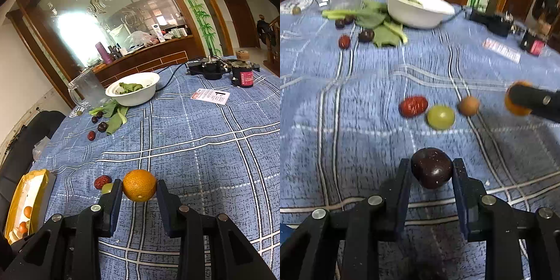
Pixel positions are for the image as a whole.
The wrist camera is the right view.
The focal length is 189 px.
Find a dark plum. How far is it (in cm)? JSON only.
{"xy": [431, 167], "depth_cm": 11.0}
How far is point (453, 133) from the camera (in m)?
0.182
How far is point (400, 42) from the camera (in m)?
0.290
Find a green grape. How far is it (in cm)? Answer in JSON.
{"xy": [441, 117], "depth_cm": 17.5}
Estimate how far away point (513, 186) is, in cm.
15.2
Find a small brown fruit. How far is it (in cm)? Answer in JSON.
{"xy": [468, 106], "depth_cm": 19.3}
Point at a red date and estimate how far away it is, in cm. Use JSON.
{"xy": [344, 42], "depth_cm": 24.5}
